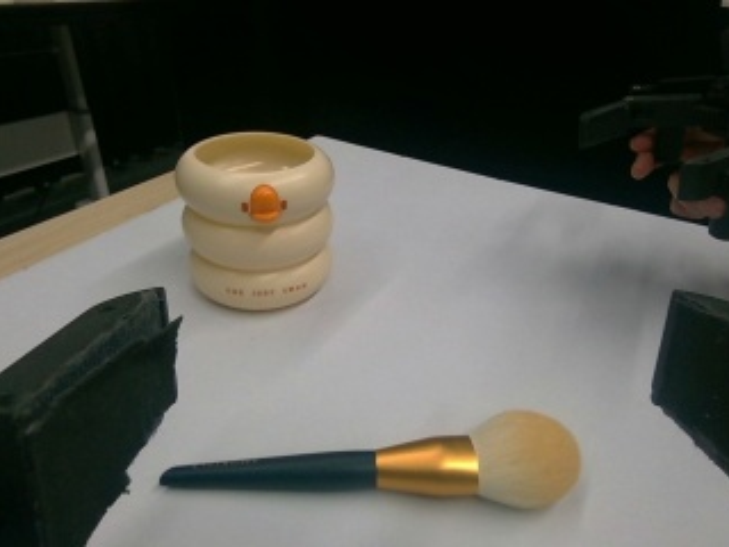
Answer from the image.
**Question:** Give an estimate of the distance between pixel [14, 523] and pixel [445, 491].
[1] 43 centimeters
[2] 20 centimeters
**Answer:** [2] 20 centimeters

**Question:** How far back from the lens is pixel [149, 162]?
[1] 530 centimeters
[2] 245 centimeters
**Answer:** [2] 245 centimeters

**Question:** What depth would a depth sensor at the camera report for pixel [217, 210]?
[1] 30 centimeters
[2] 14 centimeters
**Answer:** [1] 30 centimeters

